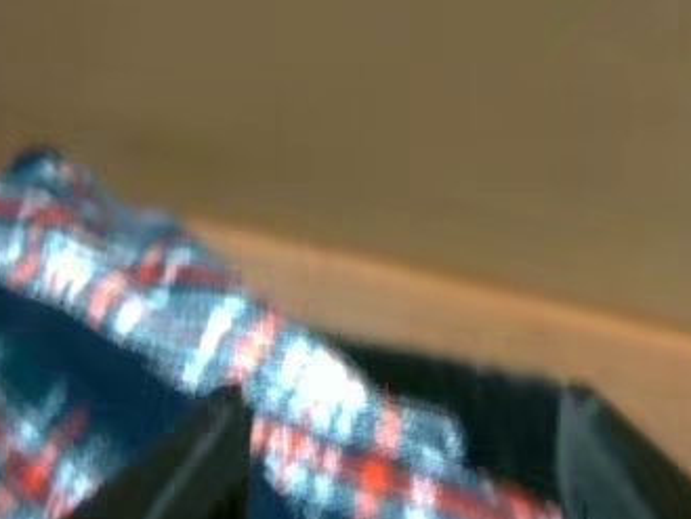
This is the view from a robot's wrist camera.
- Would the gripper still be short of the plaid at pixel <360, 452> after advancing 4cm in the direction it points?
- yes
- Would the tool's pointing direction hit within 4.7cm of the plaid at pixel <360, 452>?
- no
